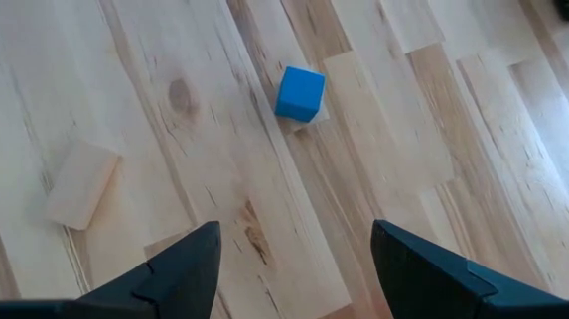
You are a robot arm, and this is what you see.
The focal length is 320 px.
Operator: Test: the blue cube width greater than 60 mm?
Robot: no
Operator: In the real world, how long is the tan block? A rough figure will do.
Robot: 61 mm
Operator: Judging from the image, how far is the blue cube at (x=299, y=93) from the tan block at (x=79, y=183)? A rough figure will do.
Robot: 172 mm
